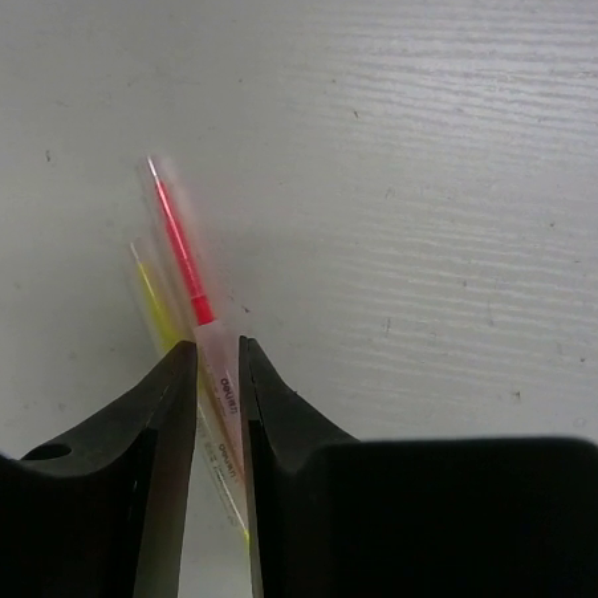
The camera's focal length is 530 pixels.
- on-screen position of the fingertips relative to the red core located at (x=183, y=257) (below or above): below
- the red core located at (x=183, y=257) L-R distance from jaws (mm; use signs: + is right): -11
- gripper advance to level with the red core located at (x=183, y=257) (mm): 31
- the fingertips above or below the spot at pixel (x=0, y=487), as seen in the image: above
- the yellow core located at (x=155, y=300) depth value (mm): 170
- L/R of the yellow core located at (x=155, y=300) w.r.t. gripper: left
